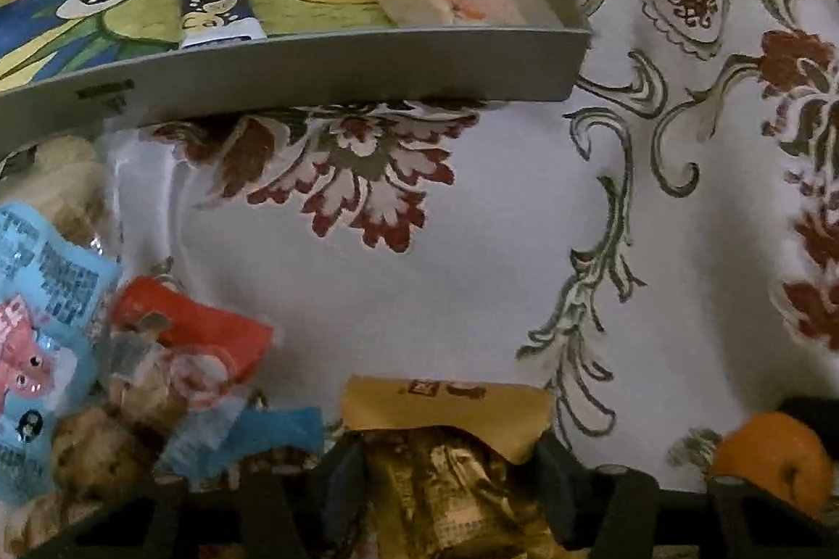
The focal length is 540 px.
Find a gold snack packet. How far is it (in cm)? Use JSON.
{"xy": [507, 418], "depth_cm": 14.0}
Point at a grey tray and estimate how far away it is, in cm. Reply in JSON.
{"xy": [531, 61], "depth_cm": 18.7}
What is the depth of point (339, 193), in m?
0.178
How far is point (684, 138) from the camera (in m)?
0.207
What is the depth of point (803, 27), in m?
0.154
